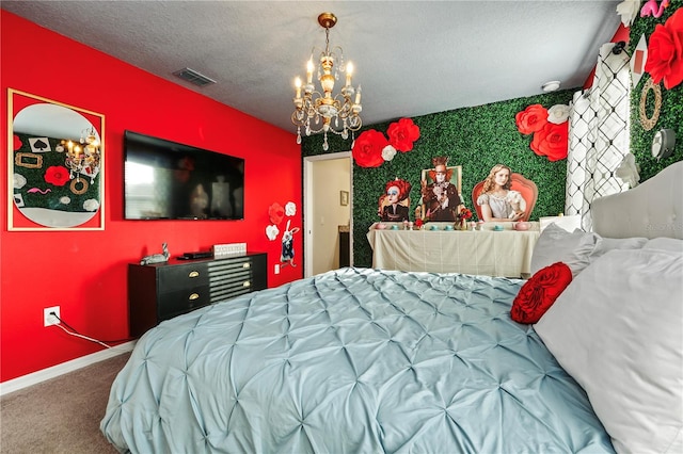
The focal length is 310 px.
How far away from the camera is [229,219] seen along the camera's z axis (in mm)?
3594

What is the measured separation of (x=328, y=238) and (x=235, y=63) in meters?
3.41

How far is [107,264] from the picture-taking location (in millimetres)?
2557

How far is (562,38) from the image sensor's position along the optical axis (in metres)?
2.37

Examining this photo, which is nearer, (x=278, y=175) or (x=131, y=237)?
(x=131, y=237)

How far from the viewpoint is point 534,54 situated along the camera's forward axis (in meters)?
2.59

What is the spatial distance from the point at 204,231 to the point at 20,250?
1468 millimetres

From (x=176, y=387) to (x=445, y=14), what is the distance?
2558 millimetres

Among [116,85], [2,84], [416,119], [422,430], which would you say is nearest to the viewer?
[422,430]

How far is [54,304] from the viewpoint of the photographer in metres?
2.26

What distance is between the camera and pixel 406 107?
3730mm

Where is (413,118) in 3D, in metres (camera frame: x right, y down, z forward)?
(0.95, -1.44, 4.11)

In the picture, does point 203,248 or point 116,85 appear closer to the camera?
point 116,85

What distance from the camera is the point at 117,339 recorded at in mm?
2617

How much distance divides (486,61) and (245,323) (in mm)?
2845

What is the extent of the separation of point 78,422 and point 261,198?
2.92 m

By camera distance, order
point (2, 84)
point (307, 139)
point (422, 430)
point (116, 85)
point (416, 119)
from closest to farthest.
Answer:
1. point (422, 430)
2. point (2, 84)
3. point (116, 85)
4. point (416, 119)
5. point (307, 139)

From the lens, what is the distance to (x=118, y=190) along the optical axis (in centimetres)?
264

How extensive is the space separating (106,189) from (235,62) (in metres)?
1.52

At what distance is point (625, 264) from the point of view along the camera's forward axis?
2.67ft

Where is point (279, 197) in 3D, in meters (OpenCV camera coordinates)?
(-0.90, -0.42, 4.48)

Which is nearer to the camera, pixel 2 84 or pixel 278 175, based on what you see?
pixel 2 84

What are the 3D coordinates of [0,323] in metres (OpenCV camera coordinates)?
(-2.22, 0.63, 2.02)
